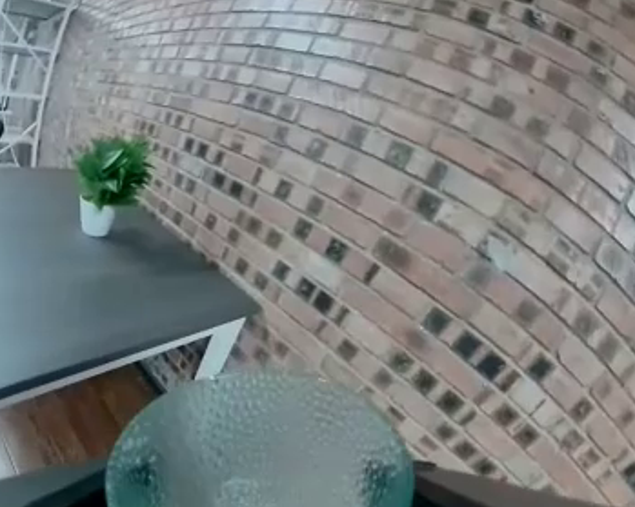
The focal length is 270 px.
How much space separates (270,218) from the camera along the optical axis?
0.706 metres

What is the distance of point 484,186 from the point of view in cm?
50.7

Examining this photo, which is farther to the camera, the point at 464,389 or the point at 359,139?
the point at 359,139

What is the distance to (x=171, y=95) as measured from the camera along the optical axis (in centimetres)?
86.6

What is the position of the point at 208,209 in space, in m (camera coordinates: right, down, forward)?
(-0.322, -0.141, 0.801)

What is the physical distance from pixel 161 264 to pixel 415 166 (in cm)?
64.1

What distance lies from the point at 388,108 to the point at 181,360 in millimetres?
1013

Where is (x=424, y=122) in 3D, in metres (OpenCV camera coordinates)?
(0.217, -0.265, 0.551)

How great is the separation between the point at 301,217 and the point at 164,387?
0.930 metres

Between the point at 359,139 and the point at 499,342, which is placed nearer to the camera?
the point at 499,342

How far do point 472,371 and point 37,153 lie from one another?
3.276 m

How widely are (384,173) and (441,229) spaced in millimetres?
159

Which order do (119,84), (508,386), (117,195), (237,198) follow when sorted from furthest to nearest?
(119,84), (237,198), (117,195), (508,386)

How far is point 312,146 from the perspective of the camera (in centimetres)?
65.4

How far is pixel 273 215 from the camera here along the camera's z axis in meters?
0.702

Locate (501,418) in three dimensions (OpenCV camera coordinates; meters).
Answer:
(0.402, 0.315, 0.472)

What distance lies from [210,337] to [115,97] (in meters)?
1.214

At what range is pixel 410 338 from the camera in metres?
0.562

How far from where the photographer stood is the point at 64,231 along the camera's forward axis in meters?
0.557

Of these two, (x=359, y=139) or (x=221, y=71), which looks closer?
(x=359, y=139)

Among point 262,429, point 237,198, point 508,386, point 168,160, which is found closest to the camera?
point 262,429

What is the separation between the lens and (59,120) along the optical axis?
57.13 inches

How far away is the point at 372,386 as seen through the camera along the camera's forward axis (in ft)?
1.946
